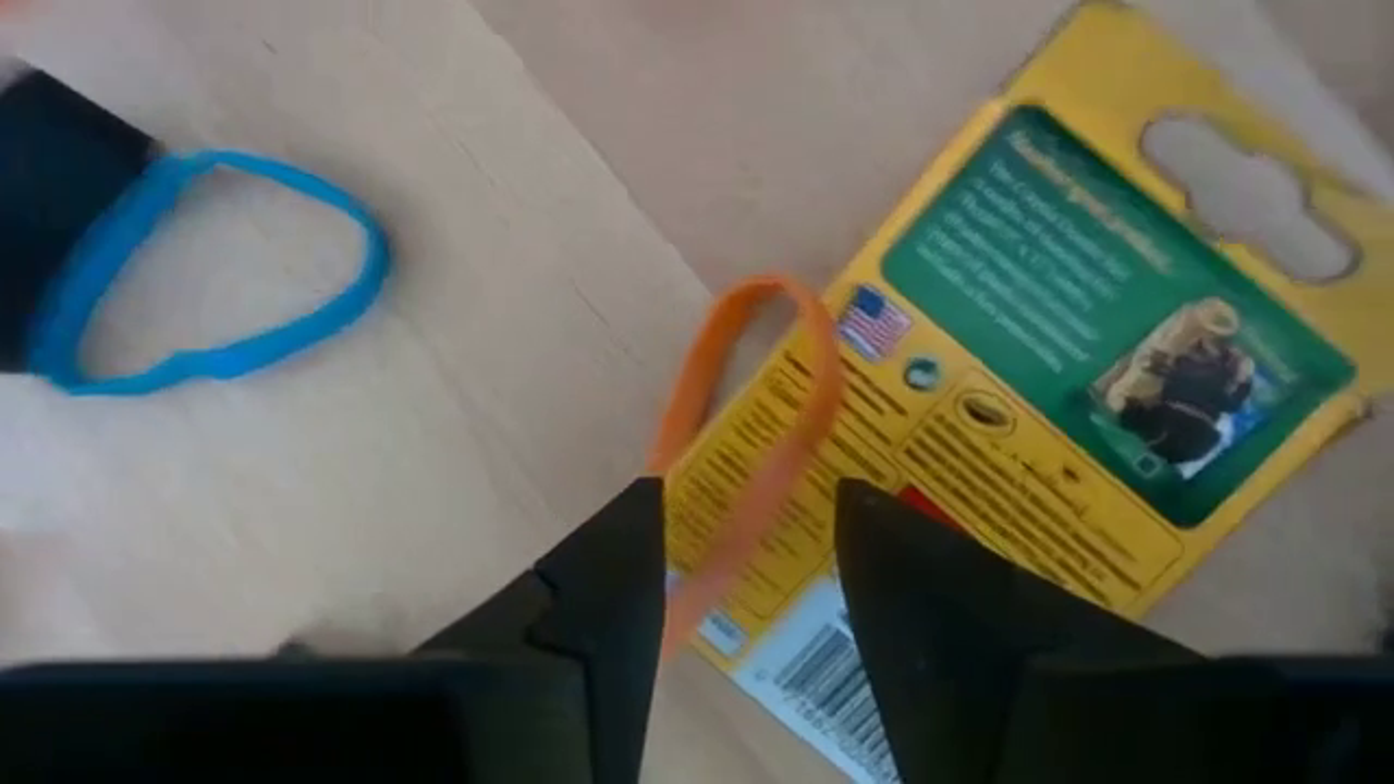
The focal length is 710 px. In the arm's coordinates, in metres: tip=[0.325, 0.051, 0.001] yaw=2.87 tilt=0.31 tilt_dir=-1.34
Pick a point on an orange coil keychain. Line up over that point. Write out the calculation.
Orange coil keychain: pixel (752, 515)
Going straight down, the gripper lands at: (763, 502)
Error right in the image ≈ -0.002 m
Error up in the image ≈ -0.001 m
Image right, in the arm's axes = (cos(yaw), sin(yaw)) = (cos(2.87), sin(2.87)) = (-0.963, 0.268)
Image up, in the arm's axes = (-sin(yaw), cos(yaw)) = (-0.268, -0.963)
Move = error right * image right + error up * image up = -0.002 * (-0.963, 0.268) + (-0.001) * (-0.268, -0.963) = (0.002, 0.000) m
Goal = tip + move = (0.325, 0.051) + (0.002, 0.000) = (0.327, 0.051) m
Length of the move = sqrt(0.002^2 + 0.000^2) = 0.002 m
Lined up already (within 0.02 m)? 0.002 < 0.02, so yes
